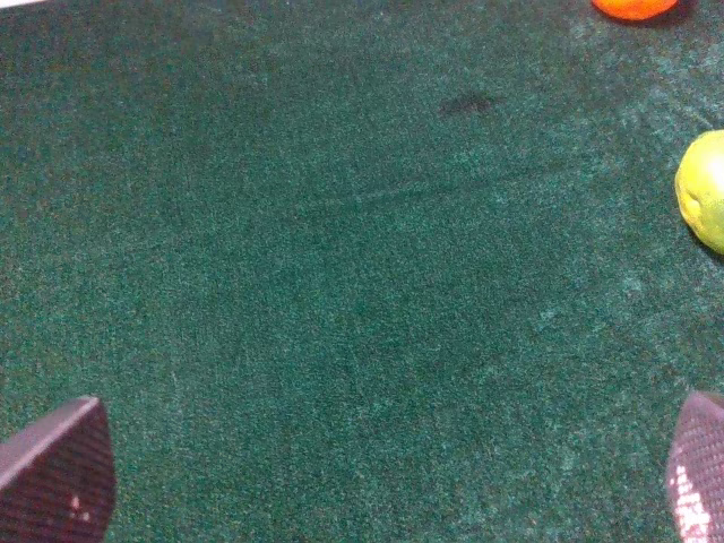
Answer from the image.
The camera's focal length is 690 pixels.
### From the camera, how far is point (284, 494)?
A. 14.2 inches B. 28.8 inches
A

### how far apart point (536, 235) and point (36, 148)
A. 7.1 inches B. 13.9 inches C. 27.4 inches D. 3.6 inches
B

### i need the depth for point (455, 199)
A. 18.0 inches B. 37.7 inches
A

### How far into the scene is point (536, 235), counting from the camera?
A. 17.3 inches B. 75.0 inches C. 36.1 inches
A

